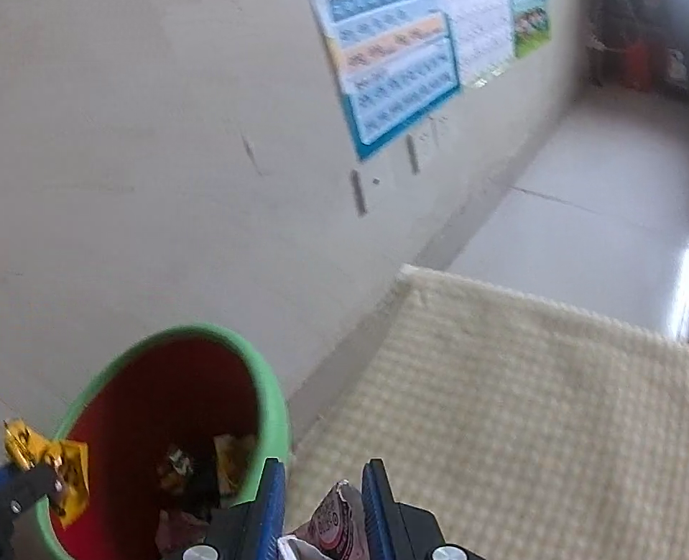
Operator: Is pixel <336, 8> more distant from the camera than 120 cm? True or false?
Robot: false
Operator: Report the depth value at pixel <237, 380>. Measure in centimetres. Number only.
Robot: 37
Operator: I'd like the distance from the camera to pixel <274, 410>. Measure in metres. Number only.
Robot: 0.30
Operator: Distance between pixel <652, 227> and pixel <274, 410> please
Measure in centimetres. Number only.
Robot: 123
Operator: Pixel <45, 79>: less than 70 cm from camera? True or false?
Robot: true
